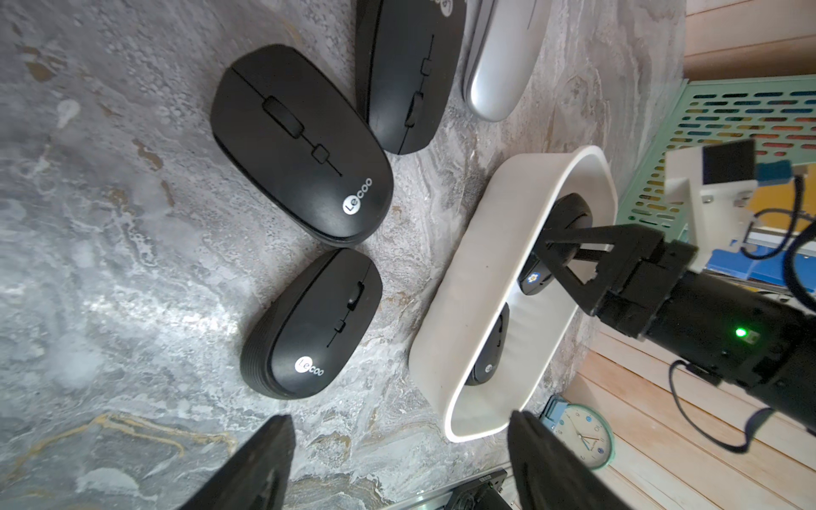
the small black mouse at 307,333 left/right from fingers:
left: 5 cm
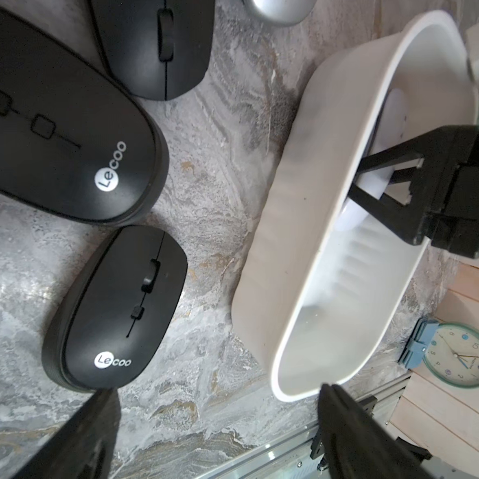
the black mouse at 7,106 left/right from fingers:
left: 7 cm
